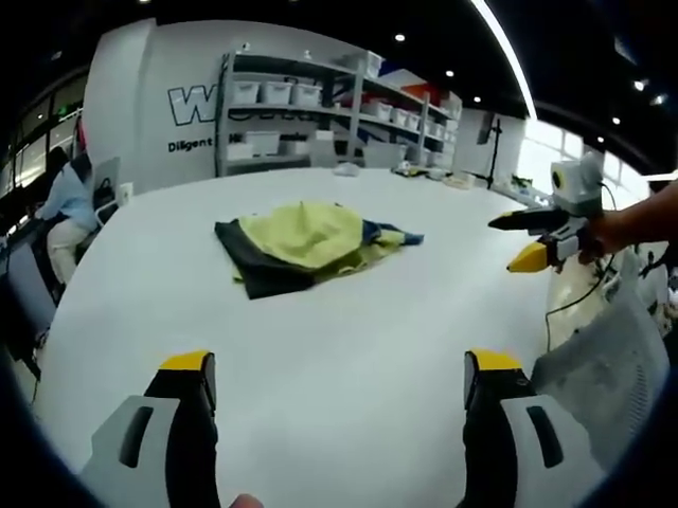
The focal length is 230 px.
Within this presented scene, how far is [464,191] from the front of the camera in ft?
3.998

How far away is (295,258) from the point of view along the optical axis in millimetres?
341

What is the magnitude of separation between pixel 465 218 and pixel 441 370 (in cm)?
61.8

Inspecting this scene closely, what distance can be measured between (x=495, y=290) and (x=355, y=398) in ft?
0.991

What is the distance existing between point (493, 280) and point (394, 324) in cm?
24.0

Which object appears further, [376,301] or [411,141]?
[411,141]

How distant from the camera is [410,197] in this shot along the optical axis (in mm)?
815

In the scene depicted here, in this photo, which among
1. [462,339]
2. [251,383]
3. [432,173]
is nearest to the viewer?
[251,383]

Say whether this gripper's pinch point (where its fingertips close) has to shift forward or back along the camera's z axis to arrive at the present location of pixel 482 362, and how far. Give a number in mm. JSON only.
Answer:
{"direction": "back", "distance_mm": 44}

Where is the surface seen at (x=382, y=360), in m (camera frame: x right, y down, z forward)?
(0.038, 0.105, 0.202)

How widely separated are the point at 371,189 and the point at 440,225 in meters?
0.361

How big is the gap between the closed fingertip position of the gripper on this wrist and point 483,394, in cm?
8.4

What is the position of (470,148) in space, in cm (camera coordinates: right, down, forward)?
(296.4, -244.2, 423.8)

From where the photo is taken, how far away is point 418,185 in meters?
1.078

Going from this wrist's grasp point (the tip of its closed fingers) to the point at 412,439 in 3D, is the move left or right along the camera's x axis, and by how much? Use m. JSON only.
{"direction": "right", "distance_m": 0.058}

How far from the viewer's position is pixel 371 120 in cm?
251.9

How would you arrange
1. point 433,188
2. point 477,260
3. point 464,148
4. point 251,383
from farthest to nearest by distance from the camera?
point 464,148 > point 433,188 > point 477,260 > point 251,383

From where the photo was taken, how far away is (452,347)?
0.216 metres

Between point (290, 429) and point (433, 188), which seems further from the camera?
point (433, 188)

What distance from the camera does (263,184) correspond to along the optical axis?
0.785 metres

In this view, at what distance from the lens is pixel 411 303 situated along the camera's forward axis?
28.2 centimetres

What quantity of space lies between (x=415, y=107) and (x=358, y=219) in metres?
4.075

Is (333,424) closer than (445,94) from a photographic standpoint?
Yes

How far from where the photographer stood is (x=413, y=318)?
10.17 inches

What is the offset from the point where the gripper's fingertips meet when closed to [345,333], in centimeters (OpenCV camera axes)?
(0.5, 3.5, 10.5)

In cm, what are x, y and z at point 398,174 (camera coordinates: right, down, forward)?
(35.4, -50.9, 135.7)

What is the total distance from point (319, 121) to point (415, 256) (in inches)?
119.09
